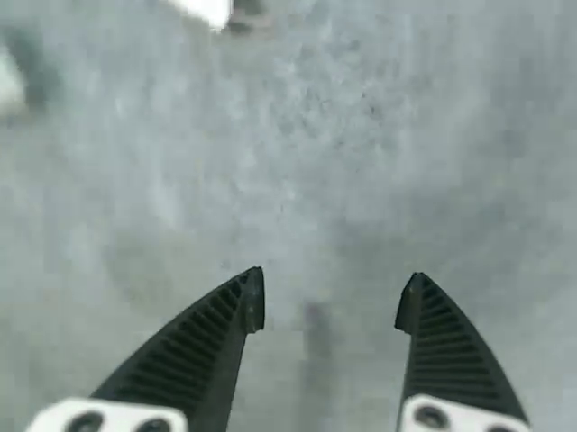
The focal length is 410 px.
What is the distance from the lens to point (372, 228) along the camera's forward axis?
200 mm

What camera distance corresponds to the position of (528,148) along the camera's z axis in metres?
0.197

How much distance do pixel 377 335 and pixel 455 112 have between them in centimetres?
12.3

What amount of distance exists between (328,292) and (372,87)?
0.334 feet

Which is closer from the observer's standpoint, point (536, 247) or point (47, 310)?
point (47, 310)

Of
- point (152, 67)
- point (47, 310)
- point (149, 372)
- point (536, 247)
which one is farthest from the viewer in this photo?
point (536, 247)

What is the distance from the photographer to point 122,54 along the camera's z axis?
15.3 centimetres

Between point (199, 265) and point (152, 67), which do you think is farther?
point (199, 265)

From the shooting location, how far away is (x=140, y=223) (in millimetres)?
178

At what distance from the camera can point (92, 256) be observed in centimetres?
18.0

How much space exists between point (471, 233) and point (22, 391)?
0.781ft

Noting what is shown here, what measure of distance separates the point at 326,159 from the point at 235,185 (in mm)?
42

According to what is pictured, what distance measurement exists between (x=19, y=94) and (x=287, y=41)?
10.2 cm

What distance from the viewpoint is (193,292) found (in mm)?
196

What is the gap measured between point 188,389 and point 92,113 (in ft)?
0.390

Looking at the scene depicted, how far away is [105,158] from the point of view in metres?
0.166

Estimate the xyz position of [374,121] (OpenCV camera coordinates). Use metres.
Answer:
(0.039, -0.040, 0.179)

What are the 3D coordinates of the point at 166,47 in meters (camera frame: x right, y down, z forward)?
(-0.044, -0.062, 0.154)

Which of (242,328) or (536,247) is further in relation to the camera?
(536,247)

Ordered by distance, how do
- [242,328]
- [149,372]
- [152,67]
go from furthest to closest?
[152,67]
[242,328]
[149,372]

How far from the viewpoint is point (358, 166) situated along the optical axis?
186 millimetres

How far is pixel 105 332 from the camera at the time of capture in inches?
7.73

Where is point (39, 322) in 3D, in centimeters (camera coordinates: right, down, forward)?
(-11.2, 5.1, 18.8)
